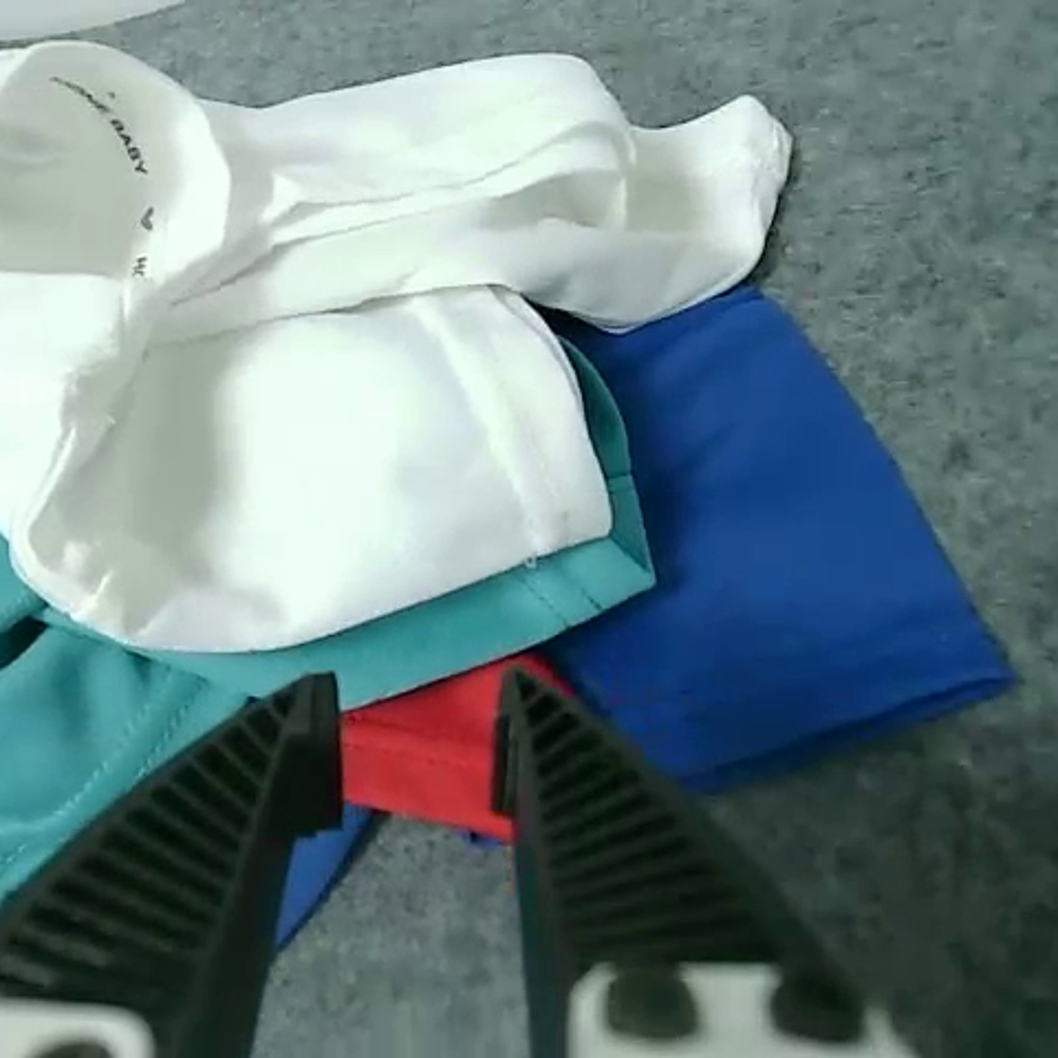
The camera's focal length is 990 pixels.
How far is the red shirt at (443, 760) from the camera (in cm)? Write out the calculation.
True size ≈ 2.9 cm
Endpoints: (429, 820), (465, 672)
Size in pixels = √((465 − 429)² + (820 − 672)²) = 152 px
Depth = focal length × true size / size in pixels = 990 × 2.9 / 152 = 18.9 cm
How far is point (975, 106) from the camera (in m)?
0.246
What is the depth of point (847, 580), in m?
0.196
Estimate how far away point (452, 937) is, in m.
0.196
